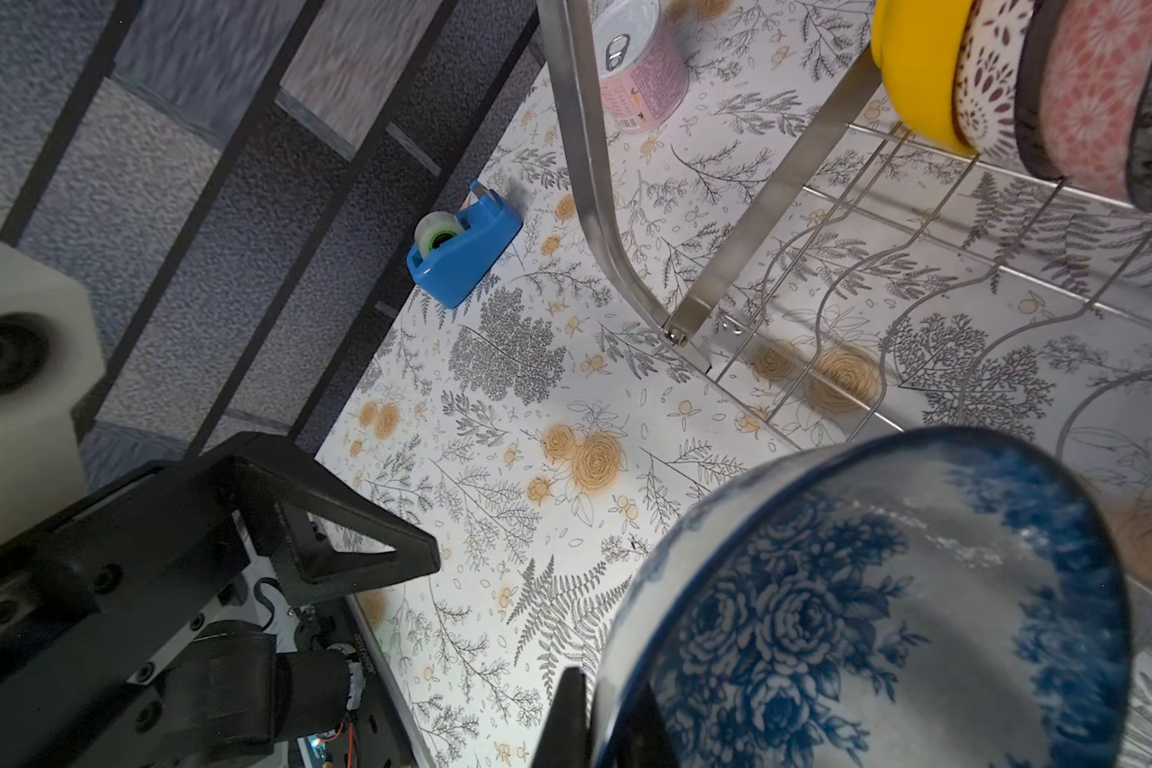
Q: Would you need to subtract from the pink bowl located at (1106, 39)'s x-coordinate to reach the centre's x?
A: yes
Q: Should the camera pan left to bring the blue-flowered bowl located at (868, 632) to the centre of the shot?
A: no
